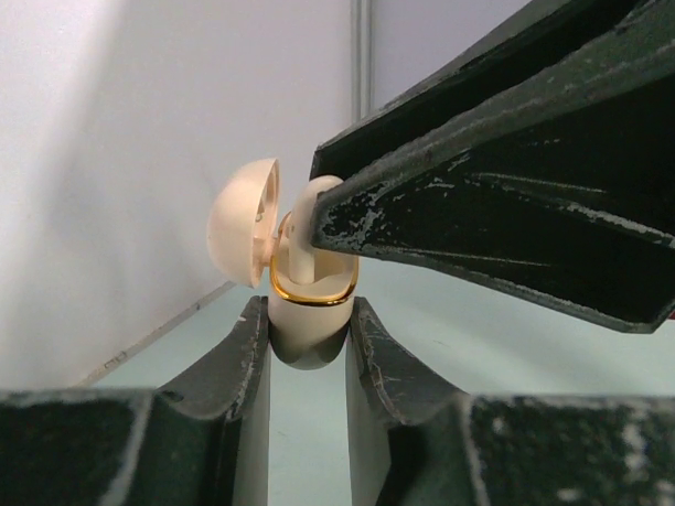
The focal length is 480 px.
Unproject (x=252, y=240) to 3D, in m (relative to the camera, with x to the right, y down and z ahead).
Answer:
(-0.020, -0.003, 0.112)

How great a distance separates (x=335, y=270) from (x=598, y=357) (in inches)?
23.67

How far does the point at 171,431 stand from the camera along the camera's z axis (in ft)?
0.108

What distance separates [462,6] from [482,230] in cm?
71.1

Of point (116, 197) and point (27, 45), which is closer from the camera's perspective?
point (27, 45)

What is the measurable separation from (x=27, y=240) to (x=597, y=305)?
21.43 inches

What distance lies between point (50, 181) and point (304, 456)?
39.4 cm

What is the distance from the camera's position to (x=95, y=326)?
0.591 metres

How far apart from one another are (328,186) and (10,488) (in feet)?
0.291

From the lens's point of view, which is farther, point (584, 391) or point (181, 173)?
point (181, 173)

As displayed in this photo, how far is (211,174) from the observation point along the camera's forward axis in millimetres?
663

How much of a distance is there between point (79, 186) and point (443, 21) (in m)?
0.571

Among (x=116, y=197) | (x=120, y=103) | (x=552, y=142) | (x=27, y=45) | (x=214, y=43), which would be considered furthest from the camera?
(x=214, y=43)

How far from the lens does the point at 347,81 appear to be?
838 mm

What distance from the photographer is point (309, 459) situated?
0.488 m

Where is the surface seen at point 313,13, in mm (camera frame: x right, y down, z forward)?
(-37, -365, 718)

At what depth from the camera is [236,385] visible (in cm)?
8.0

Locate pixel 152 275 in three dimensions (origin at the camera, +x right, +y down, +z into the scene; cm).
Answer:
(-25.2, 3.0, 63.7)

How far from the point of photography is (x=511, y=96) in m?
0.093

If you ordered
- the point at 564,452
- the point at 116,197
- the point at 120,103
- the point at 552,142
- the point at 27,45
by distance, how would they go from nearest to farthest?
the point at 564,452
the point at 552,142
the point at 27,45
the point at 120,103
the point at 116,197

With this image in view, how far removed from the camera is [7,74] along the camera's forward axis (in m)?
0.425

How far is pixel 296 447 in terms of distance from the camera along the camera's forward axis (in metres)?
0.069

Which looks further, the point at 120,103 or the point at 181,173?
the point at 181,173
